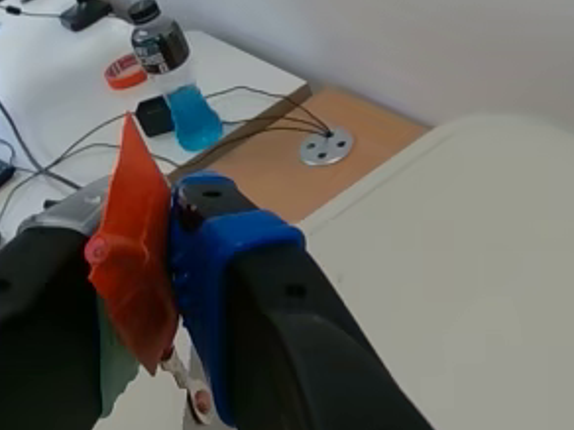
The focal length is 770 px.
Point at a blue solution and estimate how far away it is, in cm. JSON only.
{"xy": [197, 124], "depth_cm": 108.6}
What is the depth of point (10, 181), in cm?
120.1
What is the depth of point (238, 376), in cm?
10.0
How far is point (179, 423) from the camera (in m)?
0.479
